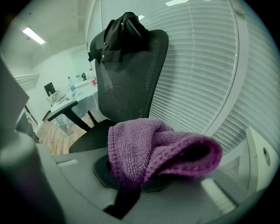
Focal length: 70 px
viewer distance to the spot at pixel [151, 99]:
278 mm
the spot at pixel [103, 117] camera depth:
641 mm
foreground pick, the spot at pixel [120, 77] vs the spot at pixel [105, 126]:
The spot at pixel [120, 77]
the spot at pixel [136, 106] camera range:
333 mm
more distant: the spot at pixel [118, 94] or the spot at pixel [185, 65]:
The spot at pixel [118, 94]
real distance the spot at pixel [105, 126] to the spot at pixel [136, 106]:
391 mm
